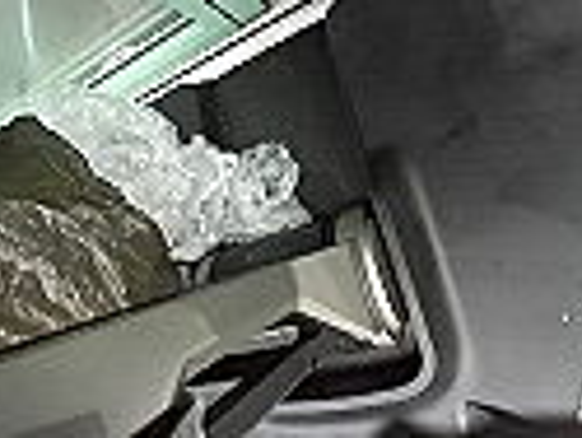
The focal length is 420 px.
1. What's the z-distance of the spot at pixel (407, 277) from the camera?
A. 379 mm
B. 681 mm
A.
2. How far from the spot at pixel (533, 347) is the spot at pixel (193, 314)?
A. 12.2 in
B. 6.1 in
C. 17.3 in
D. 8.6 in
A.
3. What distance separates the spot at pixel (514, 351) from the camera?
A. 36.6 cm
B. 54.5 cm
A.
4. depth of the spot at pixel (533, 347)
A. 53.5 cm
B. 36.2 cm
B.
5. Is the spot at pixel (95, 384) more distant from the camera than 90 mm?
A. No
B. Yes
B.
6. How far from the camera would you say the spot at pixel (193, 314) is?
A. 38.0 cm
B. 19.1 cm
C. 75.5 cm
B.
